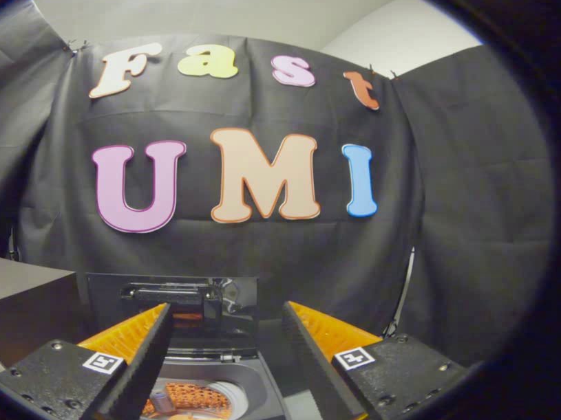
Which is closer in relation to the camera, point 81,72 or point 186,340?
point 186,340

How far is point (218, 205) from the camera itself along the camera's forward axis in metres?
0.594

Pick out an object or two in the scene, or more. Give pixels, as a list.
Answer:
- washing machine [261,399]

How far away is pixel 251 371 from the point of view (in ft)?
1.202

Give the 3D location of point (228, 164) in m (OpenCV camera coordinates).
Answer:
(-0.139, -0.146, 0.602)

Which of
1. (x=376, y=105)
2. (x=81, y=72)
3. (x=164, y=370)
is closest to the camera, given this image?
(x=164, y=370)

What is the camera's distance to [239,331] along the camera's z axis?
408 mm

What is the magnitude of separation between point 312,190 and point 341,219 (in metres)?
0.158

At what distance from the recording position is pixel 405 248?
2.941 feet

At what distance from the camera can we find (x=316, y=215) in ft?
2.323

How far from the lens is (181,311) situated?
364 mm

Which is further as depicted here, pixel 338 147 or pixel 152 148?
pixel 338 147

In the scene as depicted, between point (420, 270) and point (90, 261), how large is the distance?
4.486ft

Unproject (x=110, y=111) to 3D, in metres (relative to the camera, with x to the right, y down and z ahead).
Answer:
(-0.523, -0.384, 0.507)

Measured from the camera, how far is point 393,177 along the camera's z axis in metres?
0.874

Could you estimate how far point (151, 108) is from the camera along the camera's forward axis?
54.9 cm

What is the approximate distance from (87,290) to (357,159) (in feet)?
3.043

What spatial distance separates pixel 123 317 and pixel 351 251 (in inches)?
28.33
